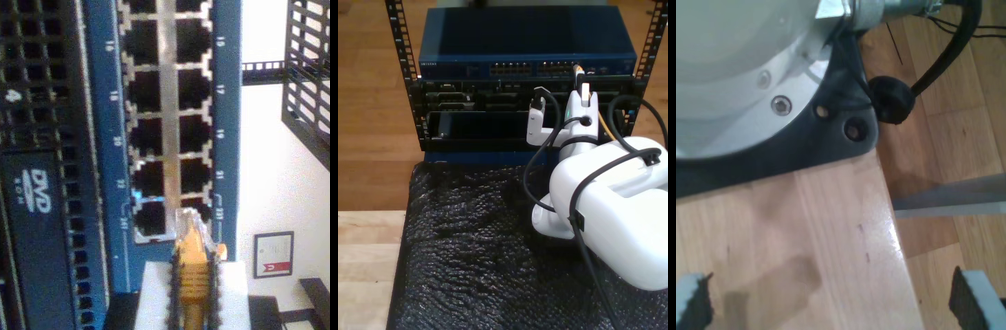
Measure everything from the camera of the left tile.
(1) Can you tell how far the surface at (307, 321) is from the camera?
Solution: 4213 mm.
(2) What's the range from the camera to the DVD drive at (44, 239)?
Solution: 159 mm.
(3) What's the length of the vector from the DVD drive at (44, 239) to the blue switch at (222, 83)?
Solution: 70 mm.
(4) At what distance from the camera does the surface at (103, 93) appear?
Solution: 156 mm.
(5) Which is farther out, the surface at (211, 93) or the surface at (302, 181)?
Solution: The surface at (302, 181).
